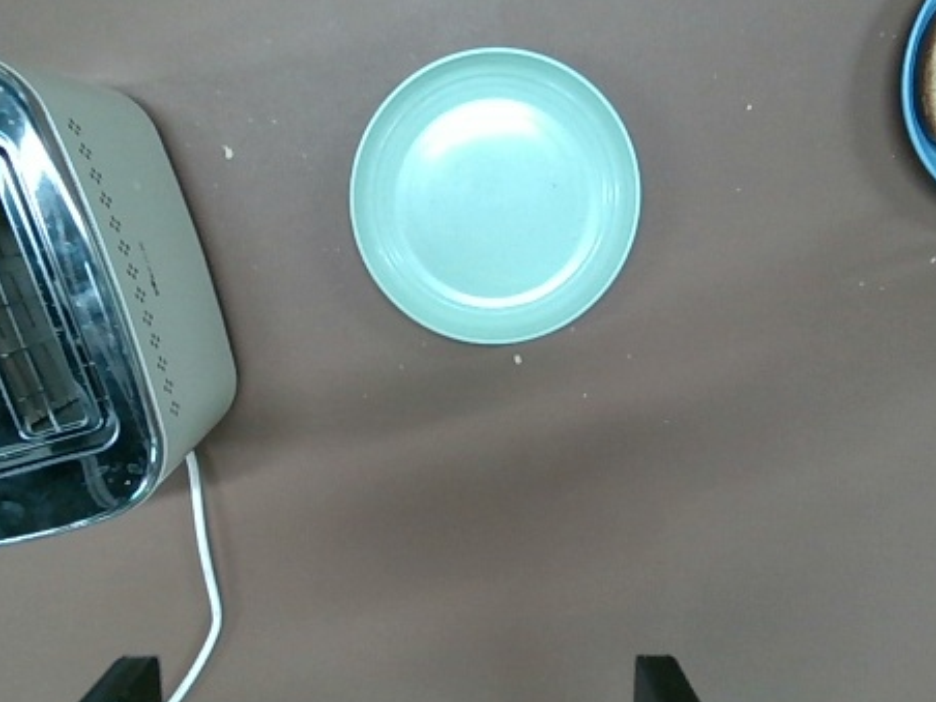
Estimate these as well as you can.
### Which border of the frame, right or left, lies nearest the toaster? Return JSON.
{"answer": "left"}

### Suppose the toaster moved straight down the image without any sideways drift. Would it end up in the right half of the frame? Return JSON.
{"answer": "no"}

